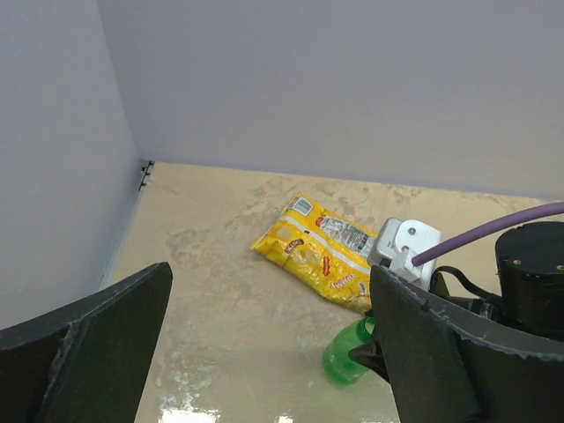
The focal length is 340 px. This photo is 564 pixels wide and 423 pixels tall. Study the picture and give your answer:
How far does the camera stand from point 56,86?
0.424 m

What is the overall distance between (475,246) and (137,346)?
69.4 cm

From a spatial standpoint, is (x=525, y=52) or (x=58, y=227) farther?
(x=525, y=52)

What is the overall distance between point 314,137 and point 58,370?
63.1 cm

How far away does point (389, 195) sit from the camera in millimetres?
729

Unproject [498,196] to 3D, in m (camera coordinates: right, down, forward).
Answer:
(0.475, -0.041, 0.767)

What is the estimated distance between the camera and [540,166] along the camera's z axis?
718 millimetres

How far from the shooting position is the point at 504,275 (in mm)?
223

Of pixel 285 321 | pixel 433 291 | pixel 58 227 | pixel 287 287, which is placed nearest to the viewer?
pixel 433 291

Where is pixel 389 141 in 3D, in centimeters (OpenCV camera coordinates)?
(20.1, -14.3, 67.5)

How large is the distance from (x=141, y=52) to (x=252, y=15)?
0.191m

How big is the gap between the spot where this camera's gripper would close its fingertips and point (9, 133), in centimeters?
36.3

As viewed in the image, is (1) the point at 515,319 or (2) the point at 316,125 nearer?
(1) the point at 515,319

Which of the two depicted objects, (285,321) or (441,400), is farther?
(285,321)

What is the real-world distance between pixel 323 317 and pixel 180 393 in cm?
23.1

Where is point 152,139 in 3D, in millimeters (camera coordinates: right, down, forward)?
(-267, -148, 677)

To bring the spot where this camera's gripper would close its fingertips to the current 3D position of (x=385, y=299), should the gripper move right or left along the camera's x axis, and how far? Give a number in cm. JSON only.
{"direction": "right", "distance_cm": 4.4}

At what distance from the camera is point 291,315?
538 millimetres

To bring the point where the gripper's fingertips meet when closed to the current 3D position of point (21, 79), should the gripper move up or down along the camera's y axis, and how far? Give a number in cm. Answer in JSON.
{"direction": "up", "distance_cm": 16.8}

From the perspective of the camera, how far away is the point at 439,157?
702mm

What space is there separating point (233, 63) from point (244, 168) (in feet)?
0.741

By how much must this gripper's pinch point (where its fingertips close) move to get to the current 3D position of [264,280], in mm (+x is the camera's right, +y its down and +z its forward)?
(-30, 86, 422)

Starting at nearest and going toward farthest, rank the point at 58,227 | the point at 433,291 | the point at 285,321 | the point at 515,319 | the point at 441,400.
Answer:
the point at 441,400 → the point at 515,319 → the point at 433,291 → the point at 58,227 → the point at 285,321

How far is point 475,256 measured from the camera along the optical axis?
0.653 metres

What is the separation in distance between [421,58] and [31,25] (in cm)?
53.1

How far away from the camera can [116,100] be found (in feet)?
1.944

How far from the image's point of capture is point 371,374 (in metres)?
0.496
